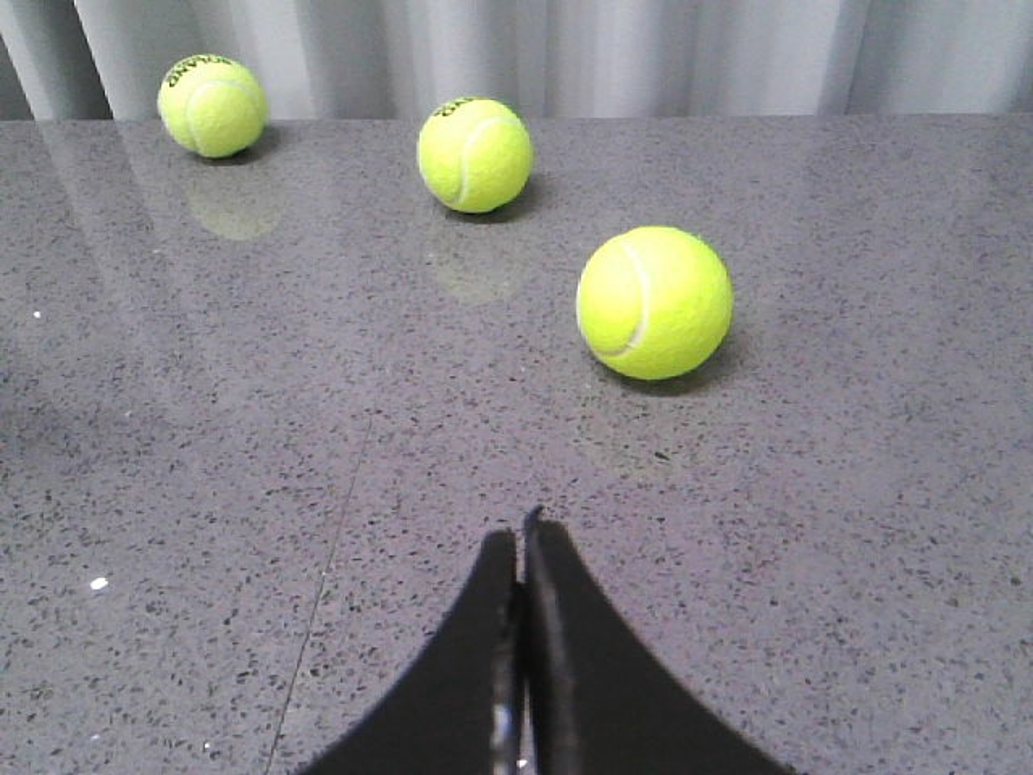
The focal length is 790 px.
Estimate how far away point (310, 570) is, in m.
0.282
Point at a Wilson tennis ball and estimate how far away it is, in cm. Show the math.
Location: (213, 108)
Edge pixels: (176, 141), (247, 70)
Apparent span = √((247 − 176)² + (141 − 70)²) = 100 px
True span ≈ 6.7 cm
Distance from the camera = focal length × true span ÷ apparent span = 790 × 6.7 ÷ 100 = 52.9 cm
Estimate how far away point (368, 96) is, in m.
0.628
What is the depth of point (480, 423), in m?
0.340
